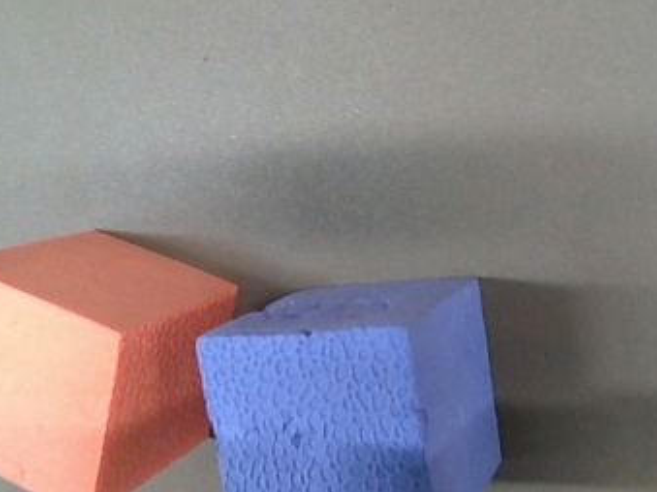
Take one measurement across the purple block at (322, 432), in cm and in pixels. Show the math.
Actual span ~ 7.9 cm
Edge pixels: (217, 445), (496, 411)
Span in pixels = sqrt((496 - 217)**2 + (445 - 411)**2) = 281 px
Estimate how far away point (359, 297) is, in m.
0.211
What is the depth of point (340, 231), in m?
0.235
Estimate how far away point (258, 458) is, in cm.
18.5
